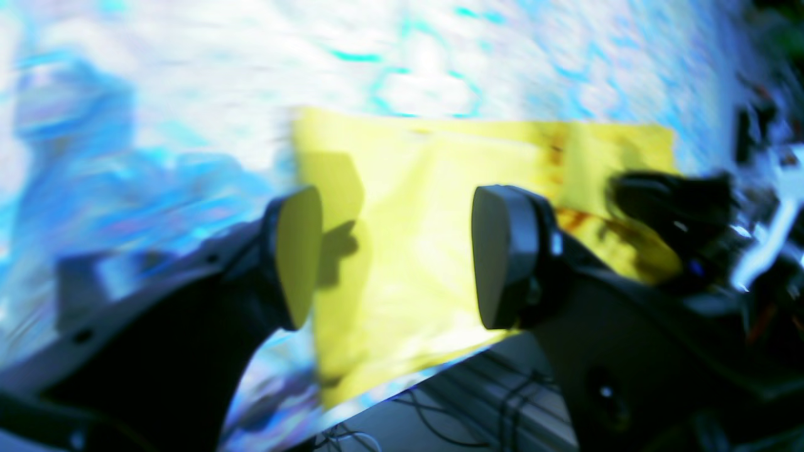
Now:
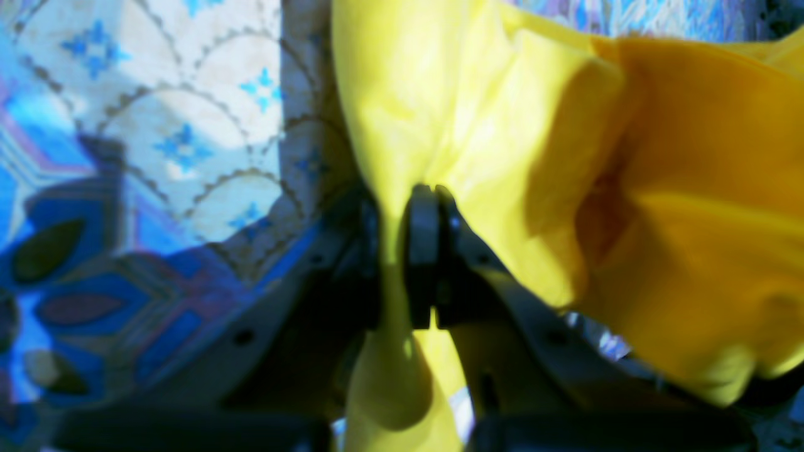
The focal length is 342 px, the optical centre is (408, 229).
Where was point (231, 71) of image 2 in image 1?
[260, 88]
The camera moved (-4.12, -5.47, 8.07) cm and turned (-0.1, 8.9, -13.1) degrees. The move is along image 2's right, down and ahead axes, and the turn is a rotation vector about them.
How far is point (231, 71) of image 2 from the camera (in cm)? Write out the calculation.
Same point in image 1: (260, 88)
Lens distortion: small
Without the rotation = (260, 88) rotated by (0.1, -8.9, 13.1) degrees = (232, 38)
Disparity in y = 38 - 71 = -33 px
Pixels from centre = 38 - 229 = -191 px
Depth = (focal length · move down - pixels from centre · move ahead) / disparity = (342 · (-5.47) - (-191) · 8.07) / (-33) = (-1870.74 - (-1541.37)) / (-33) = -329.37 / (-33) = 10.0 cm
